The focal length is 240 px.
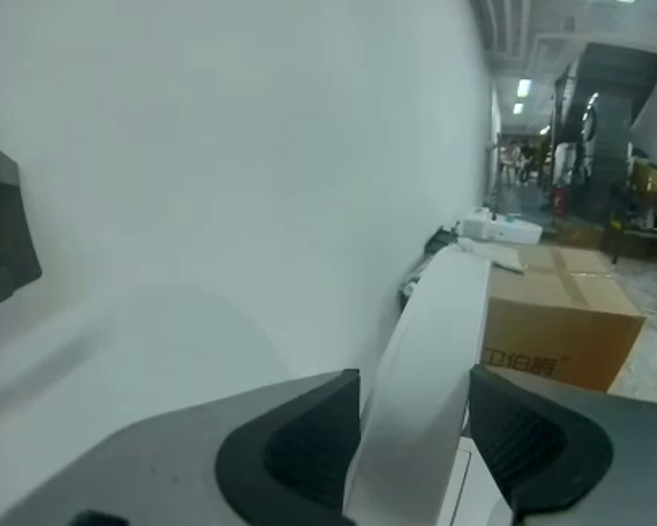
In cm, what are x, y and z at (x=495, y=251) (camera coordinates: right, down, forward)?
(71.2, -4.4, 88.4)

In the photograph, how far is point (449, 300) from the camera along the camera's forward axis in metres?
0.099

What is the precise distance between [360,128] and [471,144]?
1.793 m

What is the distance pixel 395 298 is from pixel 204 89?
0.742 metres

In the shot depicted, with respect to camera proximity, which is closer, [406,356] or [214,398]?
[406,356]

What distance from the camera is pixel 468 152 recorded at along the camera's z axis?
1.589 metres

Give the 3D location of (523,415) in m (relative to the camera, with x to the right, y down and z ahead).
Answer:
(0.052, 0.047, 0.050)

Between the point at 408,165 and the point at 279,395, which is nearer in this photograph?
the point at 279,395

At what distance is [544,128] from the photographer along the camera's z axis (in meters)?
3.180

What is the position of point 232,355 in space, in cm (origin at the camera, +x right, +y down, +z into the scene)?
(-14.2, 13.1, 35.4)

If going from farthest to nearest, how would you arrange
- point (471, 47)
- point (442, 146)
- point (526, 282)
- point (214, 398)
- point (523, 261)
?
point (471, 47) > point (442, 146) > point (523, 261) > point (526, 282) > point (214, 398)

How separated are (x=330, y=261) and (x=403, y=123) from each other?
49.1 cm

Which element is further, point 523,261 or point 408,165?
point 523,261

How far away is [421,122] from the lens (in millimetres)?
751

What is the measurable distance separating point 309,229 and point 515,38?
3.399 m

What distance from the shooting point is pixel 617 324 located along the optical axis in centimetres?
36.8

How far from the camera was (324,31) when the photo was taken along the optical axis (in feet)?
1.141

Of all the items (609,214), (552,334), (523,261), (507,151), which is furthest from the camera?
(507,151)

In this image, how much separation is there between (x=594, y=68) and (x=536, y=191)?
7.560 feet

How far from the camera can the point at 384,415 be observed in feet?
0.277

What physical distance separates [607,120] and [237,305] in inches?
159.26

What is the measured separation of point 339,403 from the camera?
80 millimetres

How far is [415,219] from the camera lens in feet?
2.740
